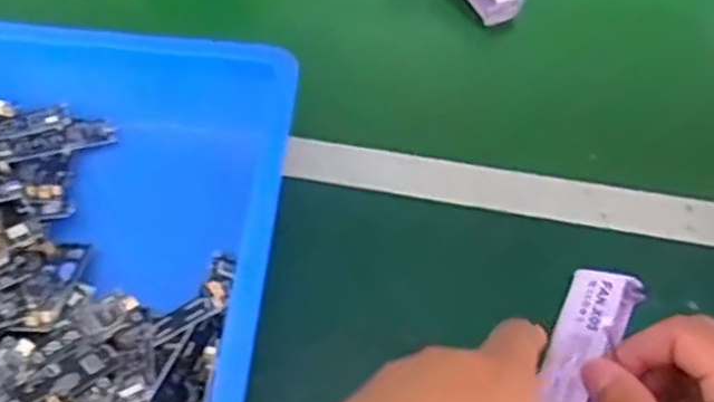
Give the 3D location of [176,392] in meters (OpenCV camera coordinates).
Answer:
(-0.098, 0.103, 0.386)

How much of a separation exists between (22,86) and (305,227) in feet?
0.76

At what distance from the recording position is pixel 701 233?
554 mm

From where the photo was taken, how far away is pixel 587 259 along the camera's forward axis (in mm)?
530

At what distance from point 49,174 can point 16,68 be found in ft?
0.29

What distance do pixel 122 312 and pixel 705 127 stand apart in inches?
38.87

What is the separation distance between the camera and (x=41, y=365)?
392 millimetres

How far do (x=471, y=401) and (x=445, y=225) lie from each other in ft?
0.81

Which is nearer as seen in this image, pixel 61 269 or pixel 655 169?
pixel 61 269

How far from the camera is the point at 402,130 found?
1361 mm

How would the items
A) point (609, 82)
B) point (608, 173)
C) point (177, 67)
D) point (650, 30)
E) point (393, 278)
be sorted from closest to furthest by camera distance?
point (177, 67)
point (393, 278)
point (650, 30)
point (609, 82)
point (608, 173)

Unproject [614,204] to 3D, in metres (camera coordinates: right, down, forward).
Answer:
(0.181, 0.004, 0.561)

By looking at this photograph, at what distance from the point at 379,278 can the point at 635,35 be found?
2.354 feet

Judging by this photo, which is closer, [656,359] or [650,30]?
[656,359]

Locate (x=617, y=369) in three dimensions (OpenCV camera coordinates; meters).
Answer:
(0.121, 0.080, 0.366)

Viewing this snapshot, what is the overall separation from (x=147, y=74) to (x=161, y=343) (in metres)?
0.20

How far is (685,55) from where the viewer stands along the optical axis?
1067mm

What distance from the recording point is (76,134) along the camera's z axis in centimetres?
52.4

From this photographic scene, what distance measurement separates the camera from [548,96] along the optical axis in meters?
1.27

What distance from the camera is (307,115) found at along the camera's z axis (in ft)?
4.25

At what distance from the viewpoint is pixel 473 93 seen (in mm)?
1328

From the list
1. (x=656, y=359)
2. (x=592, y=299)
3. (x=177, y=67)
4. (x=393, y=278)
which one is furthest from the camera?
(x=393, y=278)
